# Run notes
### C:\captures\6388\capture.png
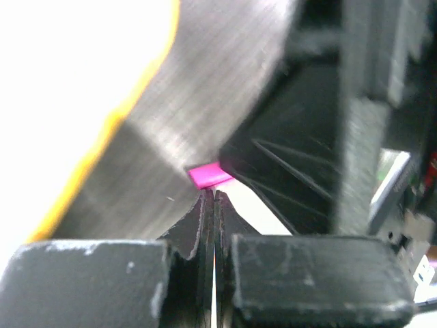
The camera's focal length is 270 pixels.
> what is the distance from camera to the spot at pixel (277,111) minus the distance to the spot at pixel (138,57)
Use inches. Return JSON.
{"answer_in": -1.2}
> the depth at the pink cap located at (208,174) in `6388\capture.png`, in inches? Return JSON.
{"answer_in": 5.8}
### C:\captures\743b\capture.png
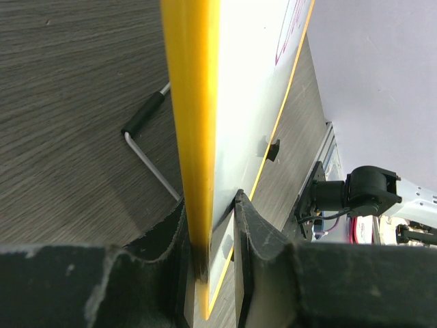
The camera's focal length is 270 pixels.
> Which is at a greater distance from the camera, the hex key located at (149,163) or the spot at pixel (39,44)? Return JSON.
{"answer": "hex key located at (149,163)"}
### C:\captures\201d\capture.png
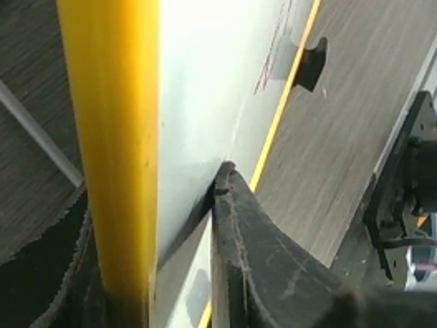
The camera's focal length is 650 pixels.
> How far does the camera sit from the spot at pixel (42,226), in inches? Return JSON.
{"answer_in": 9.1}
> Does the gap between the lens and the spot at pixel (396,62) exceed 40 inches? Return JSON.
{"answer": false}
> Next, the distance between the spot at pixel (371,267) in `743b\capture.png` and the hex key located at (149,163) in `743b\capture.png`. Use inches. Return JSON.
{"answer_in": 8.1}
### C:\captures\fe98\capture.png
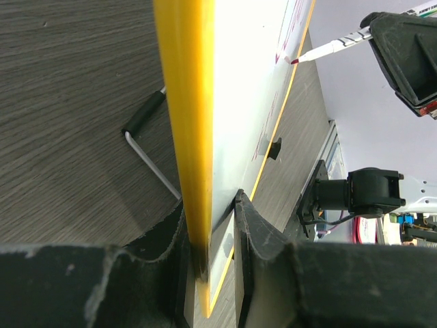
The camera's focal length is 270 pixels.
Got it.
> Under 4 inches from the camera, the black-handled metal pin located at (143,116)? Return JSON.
{"answer": false}
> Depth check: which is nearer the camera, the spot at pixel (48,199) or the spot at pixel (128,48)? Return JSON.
{"answer": "spot at pixel (48,199)"}
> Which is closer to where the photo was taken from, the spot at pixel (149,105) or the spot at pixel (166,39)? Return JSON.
{"answer": "spot at pixel (166,39)"}
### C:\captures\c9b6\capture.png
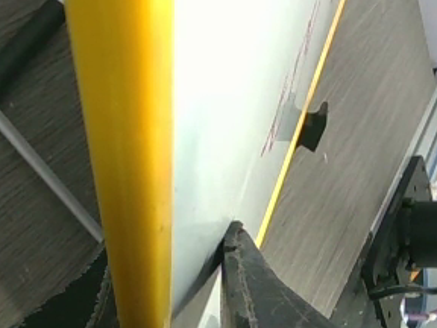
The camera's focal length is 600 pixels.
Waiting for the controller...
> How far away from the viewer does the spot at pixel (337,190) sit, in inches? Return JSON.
{"answer_in": 18.2}
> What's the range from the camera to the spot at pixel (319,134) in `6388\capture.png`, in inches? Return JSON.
{"answer_in": 3.5}
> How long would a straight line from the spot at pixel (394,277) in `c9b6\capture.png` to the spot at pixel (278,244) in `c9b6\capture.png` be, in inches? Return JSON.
{"answer_in": 7.7}
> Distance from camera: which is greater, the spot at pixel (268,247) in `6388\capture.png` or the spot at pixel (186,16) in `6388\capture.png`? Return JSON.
{"answer": "spot at pixel (186,16) in `6388\\capture.png`"}
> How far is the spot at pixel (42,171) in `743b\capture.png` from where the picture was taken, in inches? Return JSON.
{"answer_in": 6.2}
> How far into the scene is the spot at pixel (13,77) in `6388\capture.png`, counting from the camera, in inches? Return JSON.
{"answer_in": 4.4}
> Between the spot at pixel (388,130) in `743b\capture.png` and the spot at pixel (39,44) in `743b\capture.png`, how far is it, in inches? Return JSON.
{"answer_in": 30.9}
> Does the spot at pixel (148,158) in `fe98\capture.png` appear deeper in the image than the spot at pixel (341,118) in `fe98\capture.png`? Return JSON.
{"answer": false}
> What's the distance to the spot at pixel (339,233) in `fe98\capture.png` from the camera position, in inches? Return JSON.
{"answer_in": 28.1}
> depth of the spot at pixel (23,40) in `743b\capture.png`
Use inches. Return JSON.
{"answer_in": 6.1}
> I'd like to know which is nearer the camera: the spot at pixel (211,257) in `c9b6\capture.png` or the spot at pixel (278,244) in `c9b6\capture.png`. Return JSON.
{"answer": "spot at pixel (211,257) in `c9b6\\capture.png`"}
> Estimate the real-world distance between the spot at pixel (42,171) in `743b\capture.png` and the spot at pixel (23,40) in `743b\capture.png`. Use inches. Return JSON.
{"answer_in": 3.1}
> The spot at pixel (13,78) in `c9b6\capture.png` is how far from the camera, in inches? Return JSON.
{"answer_in": 8.2}
